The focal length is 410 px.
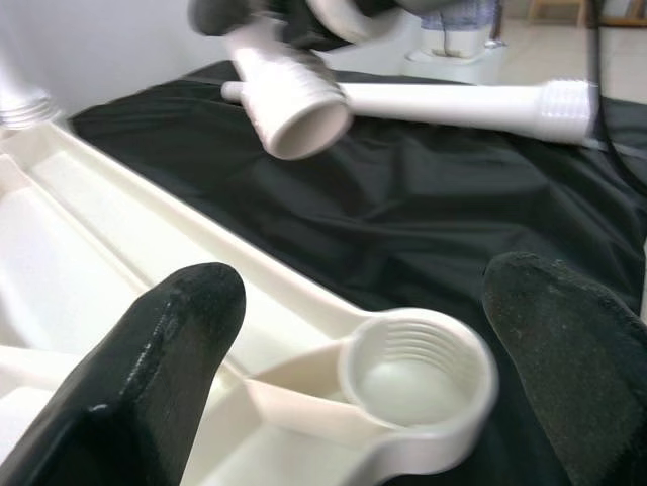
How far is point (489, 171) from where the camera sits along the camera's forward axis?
0.328m

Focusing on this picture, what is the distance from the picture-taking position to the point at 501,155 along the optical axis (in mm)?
344

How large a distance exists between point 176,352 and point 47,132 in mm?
474

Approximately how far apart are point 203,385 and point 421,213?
238 mm

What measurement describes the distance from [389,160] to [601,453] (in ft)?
1.044

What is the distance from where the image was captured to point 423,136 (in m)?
0.390

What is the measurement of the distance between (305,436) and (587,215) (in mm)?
242

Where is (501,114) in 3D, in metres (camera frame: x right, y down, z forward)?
(0.151, -0.112, 0.353)

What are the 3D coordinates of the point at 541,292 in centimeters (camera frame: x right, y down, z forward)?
(4.2, 0.9, 8.0)

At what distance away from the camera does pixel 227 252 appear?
0.804ft

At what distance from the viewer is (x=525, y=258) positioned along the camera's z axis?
8.9cm

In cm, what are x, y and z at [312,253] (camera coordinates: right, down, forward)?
(-0.9, 0.6, 27.0)

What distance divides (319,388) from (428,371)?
46 millimetres

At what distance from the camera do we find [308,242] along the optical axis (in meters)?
0.280

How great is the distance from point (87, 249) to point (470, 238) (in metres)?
0.260

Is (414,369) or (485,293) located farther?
(414,369)

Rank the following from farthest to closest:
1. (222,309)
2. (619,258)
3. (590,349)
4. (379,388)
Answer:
(619,258) → (379,388) → (222,309) → (590,349)

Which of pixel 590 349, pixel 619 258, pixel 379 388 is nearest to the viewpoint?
pixel 590 349

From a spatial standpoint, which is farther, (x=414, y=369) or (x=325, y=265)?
(x=325, y=265)

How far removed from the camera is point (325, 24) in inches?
7.09

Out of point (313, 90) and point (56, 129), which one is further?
point (56, 129)

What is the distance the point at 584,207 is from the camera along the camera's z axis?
28.7 centimetres

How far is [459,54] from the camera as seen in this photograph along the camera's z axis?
107.5 cm
